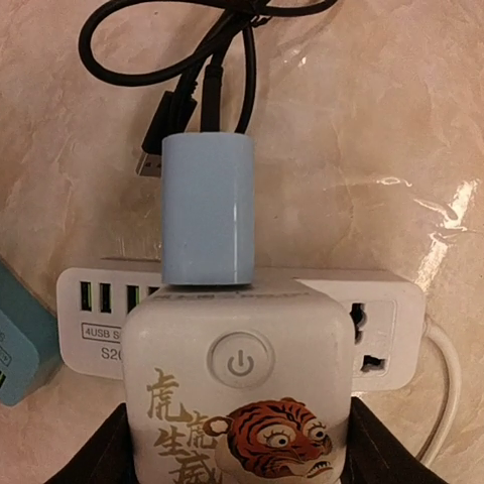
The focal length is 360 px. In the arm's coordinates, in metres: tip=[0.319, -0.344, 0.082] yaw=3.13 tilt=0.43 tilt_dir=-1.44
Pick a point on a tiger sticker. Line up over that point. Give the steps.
Tiger sticker: at (276, 443)
Going straight down, the gripper lands at: (238, 419)
Gap right in the image ~ 0.010 m
Gap up in the image ~ 0.003 m
Image right, in the arm's axes = (cos(yaw), sin(yaw)) = (cos(3.13), sin(3.13)) = (-1.000, 0.012)
Image up, in the arm's axes = (-sin(yaw), cos(yaw)) = (-0.012, -1.000)
Move = gap right * image right + gap up * image up = 0.010 * (-1.000, 0.012) + 0.003 * (-0.012, -1.000) = (-0.010, -0.003) m
New position = tip + move = (0.319, -0.344) + (-0.010, -0.003) = (0.309, -0.347) m
Distance to move = sqrt((-0.010)**2 + (-0.003)**2) = 0.010 m
Already lined up (within 0.02 m)? 0.010 < 0.02, so yes
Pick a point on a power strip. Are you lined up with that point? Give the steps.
Power strip: at (97, 296)
Going straight down, the gripper lands at: (238, 419)
Gap right in the image ~ -0.062 m
Gap up in the image ~ 0.027 m
Image right, in the arm's axes = (cos(yaw), sin(yaw)) = (cos(3.13), sin(3.13)) = (-1.000, 0.012)
Image up, in the arm's axes = (-sin(yaw), cos(yaw)) = (-0.012, -1.000)
Move = gap right * image right + gap up * image up = -0.062 * (-1.000, 0.012) + 0.027 * (-0.012, -1.000) = (0.062, -0.028) m
New position = tip + move = (0.319, -0.344) + (0.062, -0.028) = (0.381, -0.372) m
Distance to move = sqrt(0.062**2 + (-0.028)**2) = 0.068 m
Lined up (within 0.02 m)? 0.068 >= 0.02, so no
